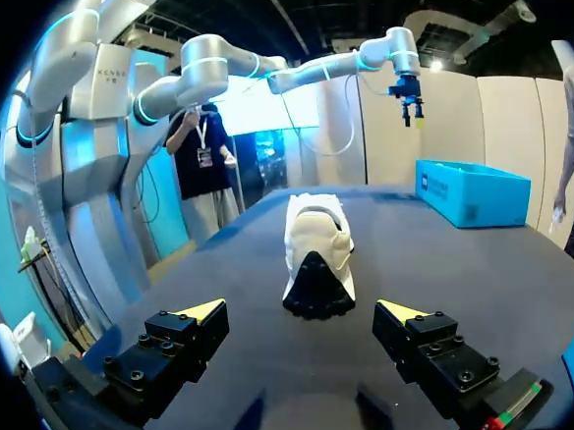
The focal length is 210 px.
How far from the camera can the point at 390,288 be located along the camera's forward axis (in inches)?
9.88

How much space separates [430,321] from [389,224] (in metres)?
0.45

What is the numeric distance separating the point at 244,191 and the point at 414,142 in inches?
72.82

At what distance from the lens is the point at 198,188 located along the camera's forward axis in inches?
49.10

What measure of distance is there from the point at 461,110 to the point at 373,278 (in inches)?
90.81

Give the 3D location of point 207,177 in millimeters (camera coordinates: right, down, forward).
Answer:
(-523, -253, 1281)

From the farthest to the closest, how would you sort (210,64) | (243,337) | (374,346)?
(210,64), (243,337), (374,346)

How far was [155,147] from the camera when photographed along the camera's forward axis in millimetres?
559

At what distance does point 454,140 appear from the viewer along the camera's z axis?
1492mm

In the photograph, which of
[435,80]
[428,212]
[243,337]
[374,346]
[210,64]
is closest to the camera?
[374,346]

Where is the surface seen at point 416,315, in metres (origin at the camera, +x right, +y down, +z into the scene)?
(0.060, 0.046, 0.074)

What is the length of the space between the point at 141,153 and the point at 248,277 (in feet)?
1.71

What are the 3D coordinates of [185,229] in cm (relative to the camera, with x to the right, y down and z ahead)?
(-136.1, 17.1, 252.1)

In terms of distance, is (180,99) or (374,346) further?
(180,99)

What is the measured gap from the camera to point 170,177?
2.27m

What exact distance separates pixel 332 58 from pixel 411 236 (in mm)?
686

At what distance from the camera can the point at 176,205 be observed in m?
2.38

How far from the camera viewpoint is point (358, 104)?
5.296 feet

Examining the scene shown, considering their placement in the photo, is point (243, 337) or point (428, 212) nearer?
point (243, 337)

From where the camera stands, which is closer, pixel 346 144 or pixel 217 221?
pixel 217 221

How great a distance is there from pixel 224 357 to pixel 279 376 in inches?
2.62

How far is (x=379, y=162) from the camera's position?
1.76 metres

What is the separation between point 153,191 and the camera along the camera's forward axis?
2.07 meters
